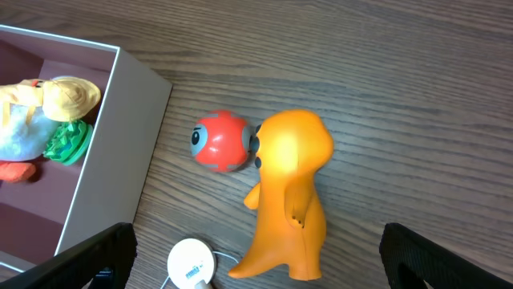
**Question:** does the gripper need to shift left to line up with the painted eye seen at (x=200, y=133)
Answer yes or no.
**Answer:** Yes

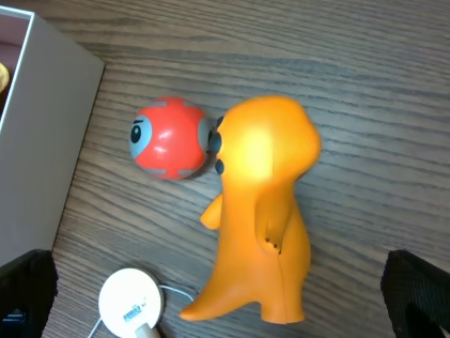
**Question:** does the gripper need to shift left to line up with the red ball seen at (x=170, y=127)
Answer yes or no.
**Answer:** Yes

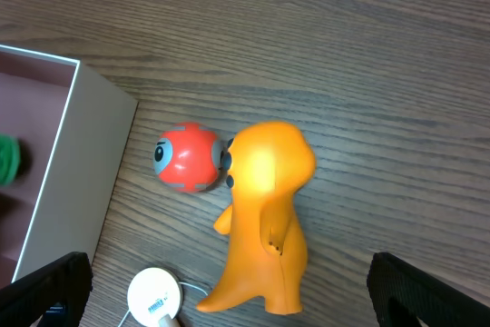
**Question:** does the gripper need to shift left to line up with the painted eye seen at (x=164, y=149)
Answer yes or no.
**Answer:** Yes

